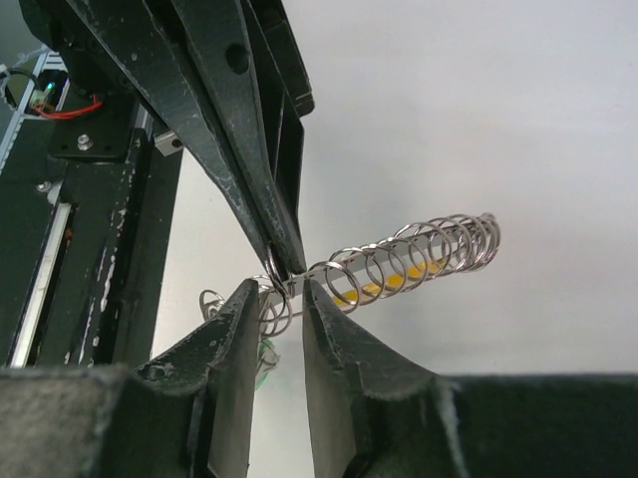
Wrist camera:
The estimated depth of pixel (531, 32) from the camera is 51.8 cm.
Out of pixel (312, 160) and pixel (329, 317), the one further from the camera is pixel (312, 160).
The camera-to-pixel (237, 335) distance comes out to 9.6 cm.
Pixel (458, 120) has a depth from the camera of 44.2 cm.
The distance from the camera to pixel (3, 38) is 43.6 cm.
